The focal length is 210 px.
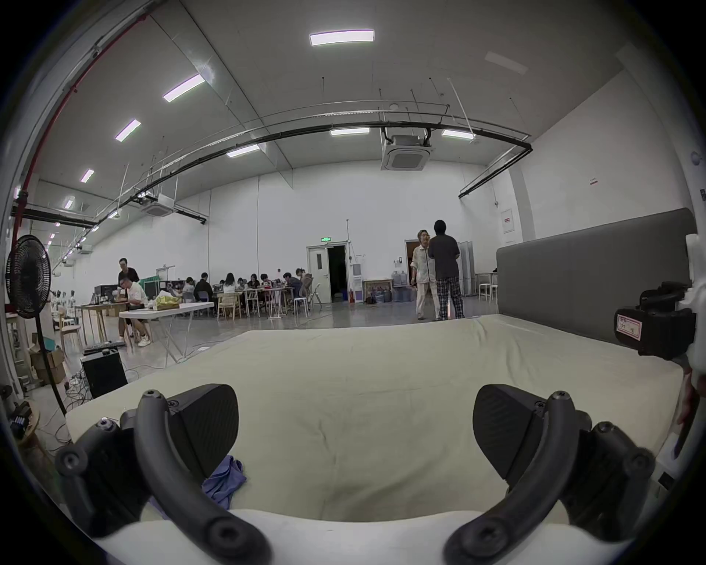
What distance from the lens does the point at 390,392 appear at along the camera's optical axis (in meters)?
0.57

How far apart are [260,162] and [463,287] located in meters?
8.36

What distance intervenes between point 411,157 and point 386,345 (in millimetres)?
4241

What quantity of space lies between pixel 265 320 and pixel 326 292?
299.1 cm

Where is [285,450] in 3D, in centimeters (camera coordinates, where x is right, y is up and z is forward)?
(-14.3, -35.2, 33.4)

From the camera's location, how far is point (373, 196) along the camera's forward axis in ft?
23.60

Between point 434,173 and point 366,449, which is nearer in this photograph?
point 366,449

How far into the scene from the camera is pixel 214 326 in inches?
156.20

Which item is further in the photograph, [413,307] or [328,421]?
[413,307]

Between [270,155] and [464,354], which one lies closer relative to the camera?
[464,354]

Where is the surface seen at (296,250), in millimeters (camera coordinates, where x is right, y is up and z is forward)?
(-2030, 1183, 7309)

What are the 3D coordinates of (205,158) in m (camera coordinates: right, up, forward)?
(-3.230, 2.727, 3.288)

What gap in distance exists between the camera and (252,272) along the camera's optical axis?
7.33 meters

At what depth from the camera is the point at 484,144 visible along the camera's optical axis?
5.40 m

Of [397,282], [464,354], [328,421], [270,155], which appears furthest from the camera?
[397,282]

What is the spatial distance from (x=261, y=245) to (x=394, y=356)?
759.9 centimetres

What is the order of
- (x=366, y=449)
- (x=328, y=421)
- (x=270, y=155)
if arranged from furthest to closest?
(x=270, y=155) → (x=328, y=421) → (x=366, y=449)

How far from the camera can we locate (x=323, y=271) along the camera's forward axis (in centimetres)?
742.9

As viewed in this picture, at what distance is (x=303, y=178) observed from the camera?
7.20 metres

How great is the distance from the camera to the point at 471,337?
961mm

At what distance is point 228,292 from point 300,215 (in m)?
3.93

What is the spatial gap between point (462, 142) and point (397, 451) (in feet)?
27.38

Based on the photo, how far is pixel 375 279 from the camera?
723.9cm
